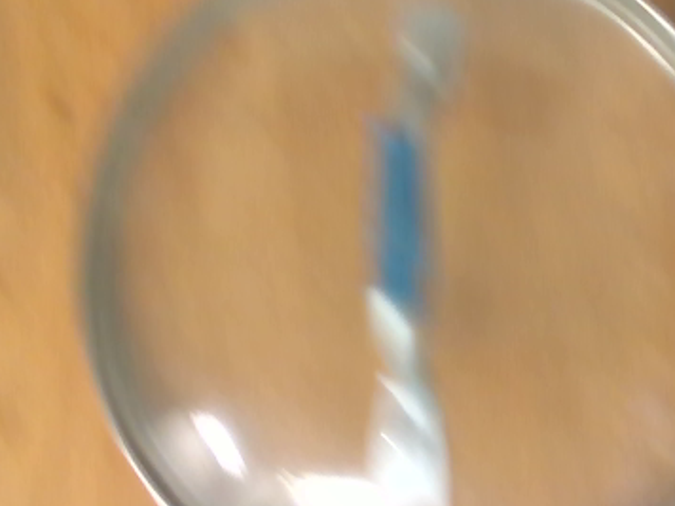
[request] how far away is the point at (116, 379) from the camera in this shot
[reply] About 27.8 cm.
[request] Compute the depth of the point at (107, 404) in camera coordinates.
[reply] Depth: 27.4 cm.
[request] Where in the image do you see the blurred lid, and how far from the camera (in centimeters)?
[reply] (419, 266), 27.3 cm
